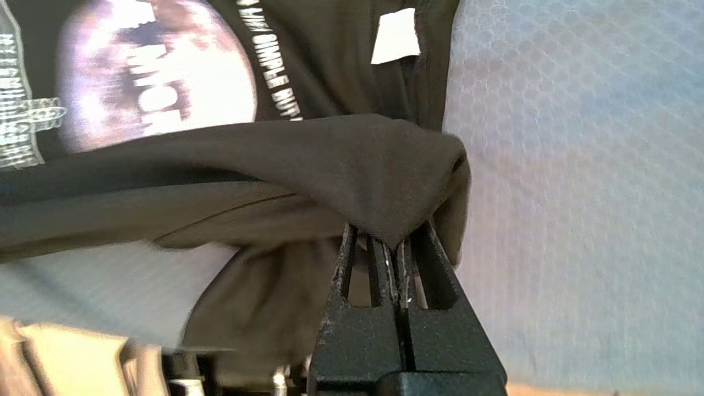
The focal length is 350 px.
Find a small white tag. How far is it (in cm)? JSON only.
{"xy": [395, 35], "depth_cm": 18.5}
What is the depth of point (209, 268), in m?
0.23
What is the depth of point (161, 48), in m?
0.21
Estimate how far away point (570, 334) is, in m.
0.20
